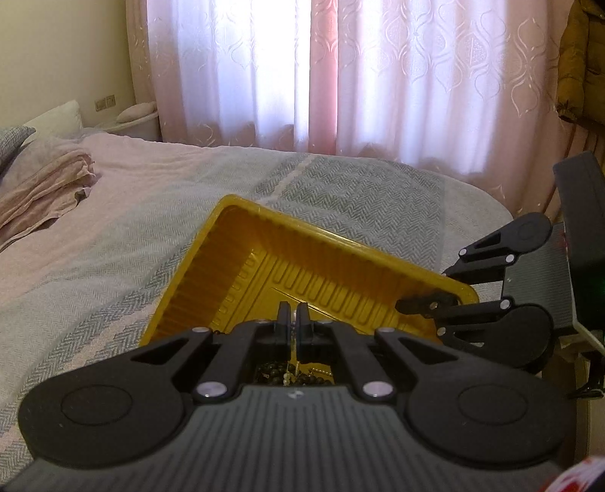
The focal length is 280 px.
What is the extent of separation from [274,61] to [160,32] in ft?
2.76

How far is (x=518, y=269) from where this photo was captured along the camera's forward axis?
0.507ft

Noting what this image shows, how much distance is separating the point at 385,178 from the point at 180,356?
1.961ft

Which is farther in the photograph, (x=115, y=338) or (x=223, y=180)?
(x=223, y=180)

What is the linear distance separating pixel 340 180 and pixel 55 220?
72.4 cm

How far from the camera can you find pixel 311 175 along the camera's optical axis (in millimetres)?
623

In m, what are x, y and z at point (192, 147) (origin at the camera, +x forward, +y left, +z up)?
(0.830, 0.351, 0.315)

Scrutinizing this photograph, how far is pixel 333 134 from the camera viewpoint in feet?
3.92

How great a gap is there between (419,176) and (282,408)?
25.81 inches

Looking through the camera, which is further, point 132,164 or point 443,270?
point 132,164

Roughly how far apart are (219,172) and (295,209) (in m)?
0.27

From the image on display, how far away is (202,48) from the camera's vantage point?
1.21 m

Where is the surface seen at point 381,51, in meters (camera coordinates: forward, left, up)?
(0.882, -0.309, 0.744)

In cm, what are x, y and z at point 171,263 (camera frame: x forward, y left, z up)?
(40.7, 20.1, -2.7)

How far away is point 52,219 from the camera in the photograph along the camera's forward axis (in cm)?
52.3

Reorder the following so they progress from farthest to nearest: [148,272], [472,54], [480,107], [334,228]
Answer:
[480,107] > [472,54] > [334,228] > [148,272]

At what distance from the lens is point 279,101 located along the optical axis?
124.1 centimetres

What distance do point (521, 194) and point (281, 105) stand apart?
46.63 inches

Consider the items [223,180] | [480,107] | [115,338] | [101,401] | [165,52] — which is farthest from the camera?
[165,52]

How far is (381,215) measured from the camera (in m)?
0.50

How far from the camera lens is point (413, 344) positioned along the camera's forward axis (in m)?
0.08

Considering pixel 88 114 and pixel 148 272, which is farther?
pixel 88 114

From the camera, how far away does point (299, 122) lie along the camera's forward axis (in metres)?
1.23
